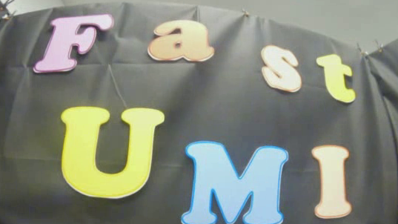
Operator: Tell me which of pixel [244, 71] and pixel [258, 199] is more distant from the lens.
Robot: Pixel [244, 71]
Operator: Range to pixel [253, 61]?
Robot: 89.8 cm
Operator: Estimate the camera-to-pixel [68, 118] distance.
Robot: 73.1 cm
